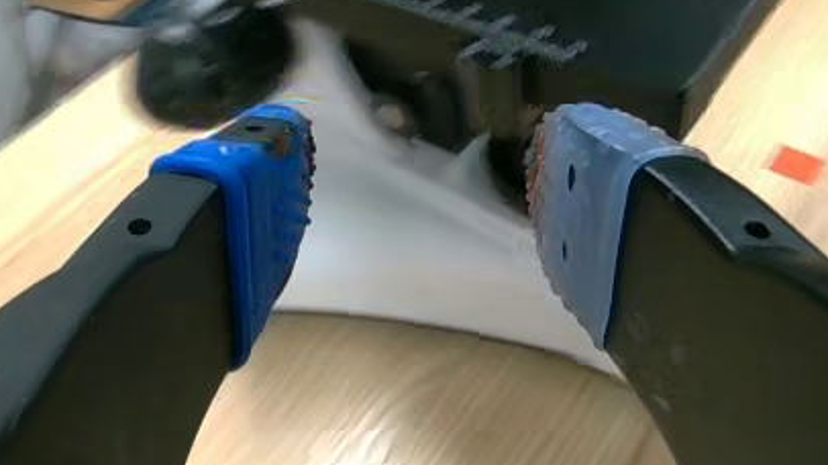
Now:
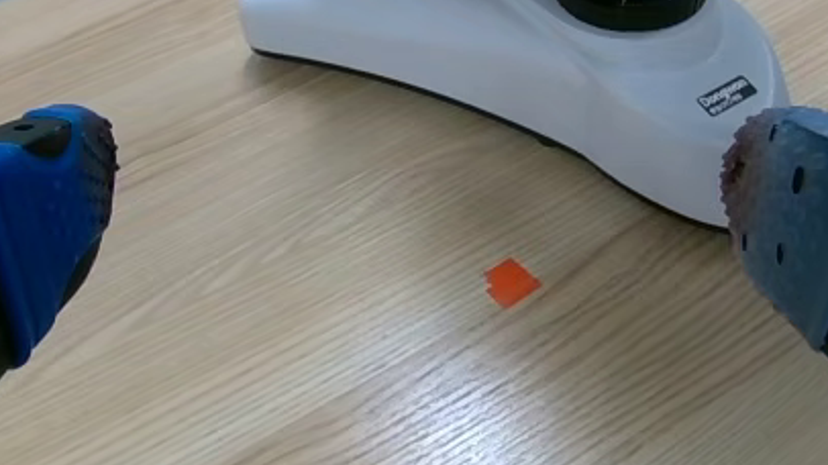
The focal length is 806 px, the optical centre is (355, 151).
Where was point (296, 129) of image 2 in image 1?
[225, 400]
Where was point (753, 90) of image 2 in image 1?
hidden
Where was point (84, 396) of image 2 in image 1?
out of view
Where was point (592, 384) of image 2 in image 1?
out of view
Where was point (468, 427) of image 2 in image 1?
out of view
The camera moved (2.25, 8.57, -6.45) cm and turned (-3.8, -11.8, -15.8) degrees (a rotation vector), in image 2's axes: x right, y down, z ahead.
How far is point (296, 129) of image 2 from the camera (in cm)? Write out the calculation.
In image 1: (225, 400)
Lens distortion: small
Corrected for the turn = (225, 400) rotated by (3.8, 11.8, 15.8) degrees = (338, 318)
Parallax in y = 318 − 129 = 189 px
Pixels from centre = 318 − 151 = 167 px
Depth = (focal length × move down − pixels from centre × move ahead) / parallax = (806 × 8.57 − 167 × (-6.45)) / 189 = (6907.42 − (-1077.15)) / 189 = 7984.57 / 189 = 42.2 cm
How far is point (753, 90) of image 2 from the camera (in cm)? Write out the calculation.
In image 1: hidden, so can't triangulate
Estimated depth ≈ 31.7 cm
